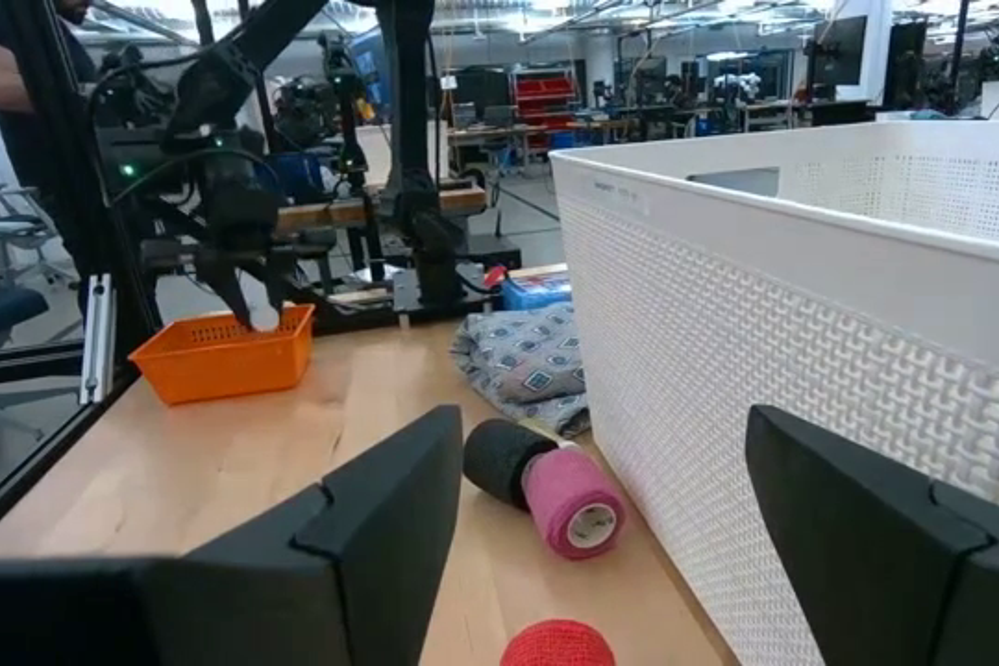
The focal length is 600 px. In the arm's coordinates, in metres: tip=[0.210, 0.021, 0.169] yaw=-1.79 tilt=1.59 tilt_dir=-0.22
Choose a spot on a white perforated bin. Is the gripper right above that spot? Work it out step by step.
White perforated bin: at (905, 298)
Spot straight below the gripper: below the image
Error right in the image ≈ 0.067 m
Error up in the image ≈ 0.029 m
Image right, in the arm's axes = (cos(yaw), sin(yaw)) = (cos(-1.79), sin(-1.79)) = (-0.217, -0.976)
Image up, in the arm's axes = (-sin(yaw), cos(yaw)) = (0.976, -0.217)
Move = error right * image right + error up * image up = 0.067 * (-0.217, -0.976) + 0.029 * (0.976, -0.217) = (0.014, -0.072) m
Target = tip + move = (0.210, 0.021) + (0.014, -0.072) = (0.224, -0.051) m
Length of the move = sqrt(0.014^2 + (-0.072)^2) = 0.073 m
Lined up (within 0.02 m)? 0.073 >= 0.02, so no
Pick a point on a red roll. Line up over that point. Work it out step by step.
Red roll: at (555, 641)
Spot straight below the gripper: below the image
Error right in the image ≈ -0.024 m
Error up in the image ≈ 0.088 m
Image right, in the arm's axes = (cos(yaw), sin(yaw)) = (cos(-1.79), sin(-1.79)) = (-0.217, -0.976)
Image up, in the arm's axes = (-sin(yaw), cos(yaw)) = (0.976, -0.217)
Move = error right * image right + error up * image up = -0.024 * (-0.217, -0.976) + 0.088 * (0.976, -0.217) = (0.091, 0.004) m
Target = tip + move = (0.210, 0.021) + (0.091, 0.004) = (0.301, 0.025) m
Length of the move = sqrt(0.091^2 + 0.004^2) = 0.091 m
Lined up before moving (within 0.02 m)? 0.091 >= 0.02, so no
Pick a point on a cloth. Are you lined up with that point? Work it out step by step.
Cloth: at (515, 348)
Spot straight below the gripper: below the image
Error right in the image ≈ -0.058 m
Error up in the image ≈ 0.385 m
Image right, in the arm's axes = (cos(yaw), sin(yaw)) = (cos(-1.79), sin(-1.79)) = (-0.217, -0.976)
Image up, in the arm's axes = (-sin(yaw), cos(yaw)) = (0.976, -0.217)
Move = error right * image right + error up * image up = -0.058 * (-0.217, -0.976) + 0.385 * (0.976, -0.217) = (0.388, -0.027) m
Target = tip + move = (0.210, 0.021) + (0.388, -0.027) = (0.598, -0.006) m
Length of the move = sqrt(0.388^2 + (-0.027)^2) = 0.389 m
Lined up (within 0.02 m)? 0.389 >= 0.02, so no
